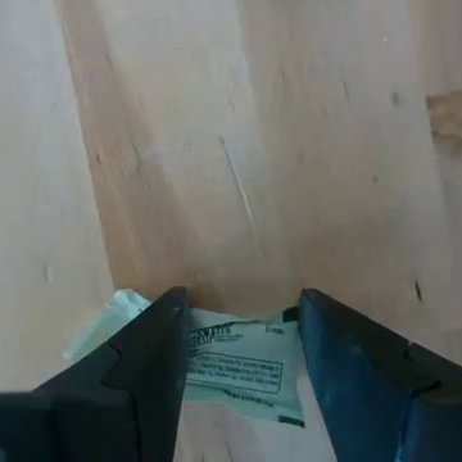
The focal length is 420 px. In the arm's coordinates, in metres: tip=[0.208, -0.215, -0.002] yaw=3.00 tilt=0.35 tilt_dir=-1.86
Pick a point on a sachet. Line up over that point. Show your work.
Sachet: pixel (236, 365)
Going straight down, the gripper lands at: (245, 307)
Error right in the picture ≈ -0.003 m
Error up in the picture ≈ -0.015 m
Picture right, in the arm's axes = (cos(yaw), sin(yaw)) = (cos(3.00), sin(3.00)) = (-0.990, 0.141)
Picture up, in the arm's axes = (-sin(yaw), cos(yaw)) = (-0.141, -0.990)
Move = error right · picture right + error up · picture up = -0.003 · (-0.990, 0.141) + (-0.015) · (-0.141, -0.990) = (0.005, 0.014) m
Target = tip + move = (0.208, -0.215) + (0.005, 0.014) = (0.213, -0.201) m
Length of the move = √(0.005² + 0.014²) = 0.015 m
Lined up before moving (within 0.02 m)? 0.015 < 0.02, so yes
